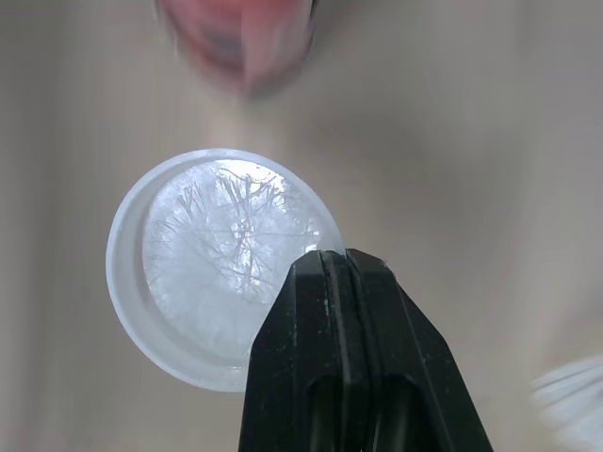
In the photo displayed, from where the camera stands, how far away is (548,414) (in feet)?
0.514

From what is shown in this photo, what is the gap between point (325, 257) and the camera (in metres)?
0.087

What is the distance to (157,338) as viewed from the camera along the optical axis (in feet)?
0.357

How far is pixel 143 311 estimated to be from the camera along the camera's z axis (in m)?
0.109

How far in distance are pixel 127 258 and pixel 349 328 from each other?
7.4 cm

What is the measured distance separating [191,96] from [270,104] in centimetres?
3.4

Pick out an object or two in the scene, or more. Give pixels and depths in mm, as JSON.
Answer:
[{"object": "lid", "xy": [212, 265], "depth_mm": 111}]

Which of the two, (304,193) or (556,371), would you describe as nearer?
(304,193)

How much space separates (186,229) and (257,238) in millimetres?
22

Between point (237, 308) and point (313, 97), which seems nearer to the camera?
point (237, 308)

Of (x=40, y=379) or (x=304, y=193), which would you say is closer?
(x=304, y=193)

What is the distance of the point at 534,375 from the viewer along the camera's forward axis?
0.158m

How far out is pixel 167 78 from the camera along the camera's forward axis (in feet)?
0.512

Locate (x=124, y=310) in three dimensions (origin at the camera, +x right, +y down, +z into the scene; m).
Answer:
(-0.052, 0.024, 0.106)

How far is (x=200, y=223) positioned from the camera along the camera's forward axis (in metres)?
0.110

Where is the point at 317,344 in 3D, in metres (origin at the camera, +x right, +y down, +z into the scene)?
(0.002, 0.019, 0.060)

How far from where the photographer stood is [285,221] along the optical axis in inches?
4.32
